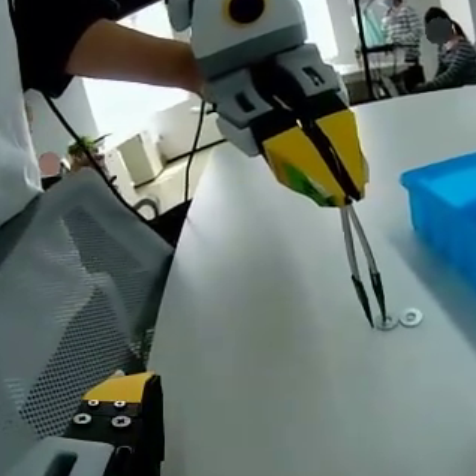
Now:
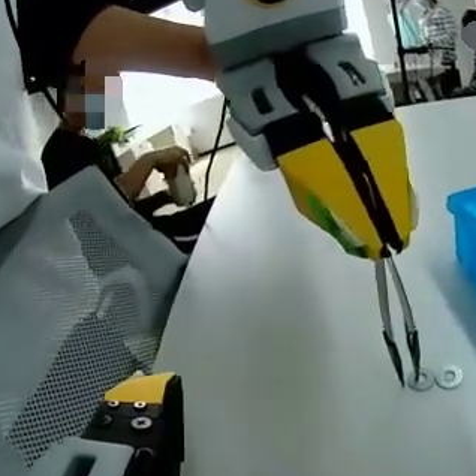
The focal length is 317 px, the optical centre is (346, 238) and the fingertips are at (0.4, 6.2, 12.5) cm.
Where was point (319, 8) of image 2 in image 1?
[284, 24]
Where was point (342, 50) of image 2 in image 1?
[304, 57]
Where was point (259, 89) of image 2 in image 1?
[241, 93]
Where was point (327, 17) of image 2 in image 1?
[291, 31]
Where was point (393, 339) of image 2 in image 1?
[360, 279]
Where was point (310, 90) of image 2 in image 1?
[279, 91]
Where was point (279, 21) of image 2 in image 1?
[252, 37]
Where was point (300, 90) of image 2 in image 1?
[272, 92]
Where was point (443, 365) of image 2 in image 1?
[405, 309]
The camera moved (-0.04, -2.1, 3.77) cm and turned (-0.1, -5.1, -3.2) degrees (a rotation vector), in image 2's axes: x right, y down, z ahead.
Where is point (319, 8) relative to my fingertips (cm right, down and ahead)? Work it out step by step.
In image 1: (284, 24)
Lens distortion: too large to triangulate
Estimated depth: about 13.3 cm
Right of the camera: about -1.4 cm
Down from the camera: about -12.0 cm
Offset = (right, down, depth) - fingertips = (-1.4, -12.0, 13.3) - (0.4, 6.2, 12.5) = (-1.8, -18.2, 0.8) cm
Between the fingers? no
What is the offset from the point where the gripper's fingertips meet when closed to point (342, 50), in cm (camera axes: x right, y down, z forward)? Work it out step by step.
In image 1: (304, 57)
Lens distortion: too large to triangulate
Estimated depth: about 14.6 cm
Right of the camera: about -0.2 cm
Down from the camera: about -10.0 cm
Offset = (right, down, depth) - fingertips = (-0.2, -10.0, 14.6) - (0.4, 6.2, 12.5) = (-0.6, -16.2, 2.1) cm
Between the fingers? no
